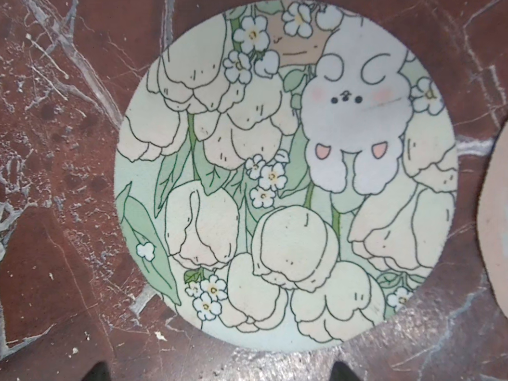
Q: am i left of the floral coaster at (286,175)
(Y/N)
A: Y
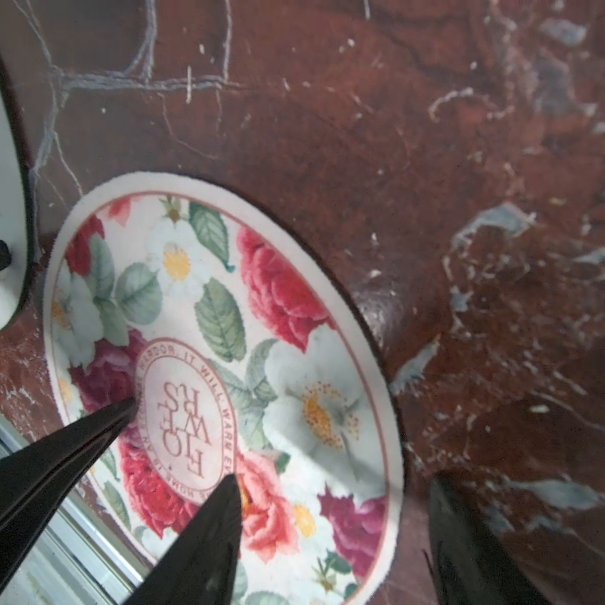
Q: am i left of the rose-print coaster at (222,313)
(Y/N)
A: N
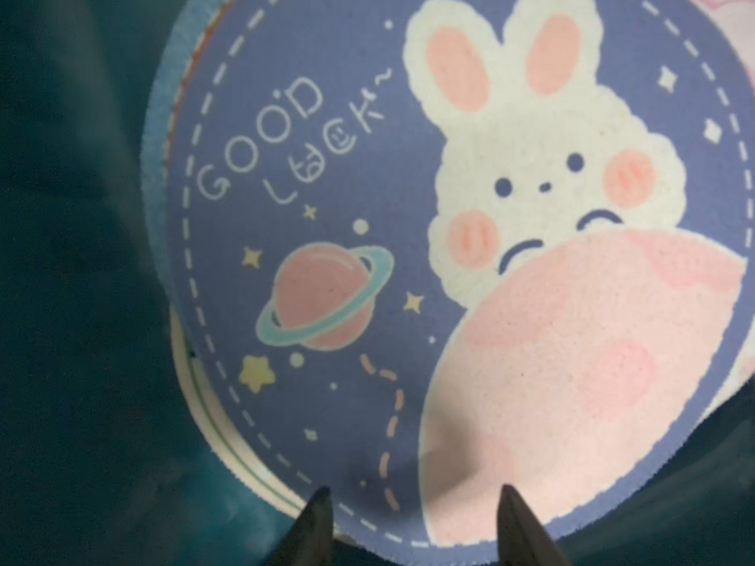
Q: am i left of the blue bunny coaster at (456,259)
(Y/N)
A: Y
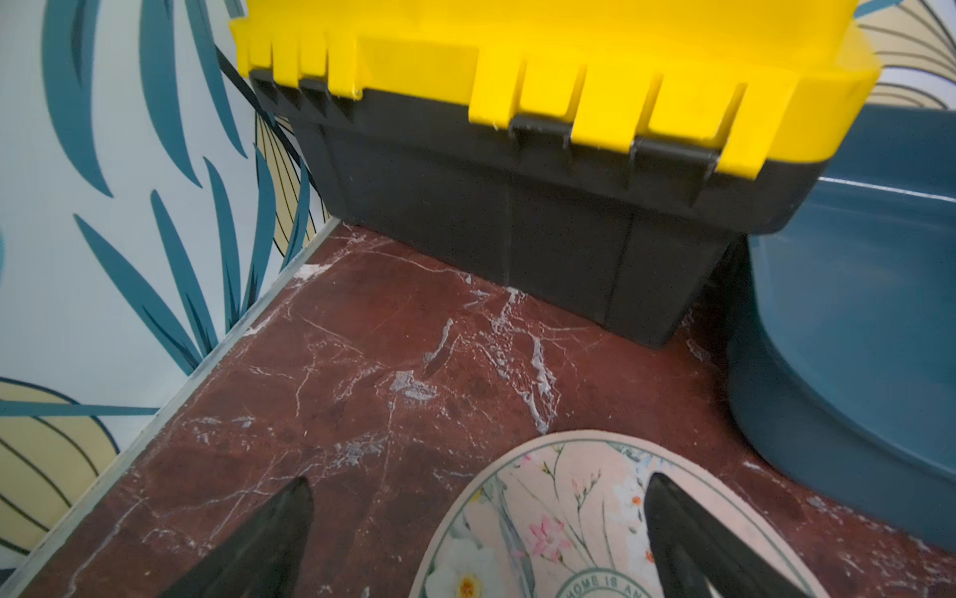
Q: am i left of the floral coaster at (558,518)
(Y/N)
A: Y
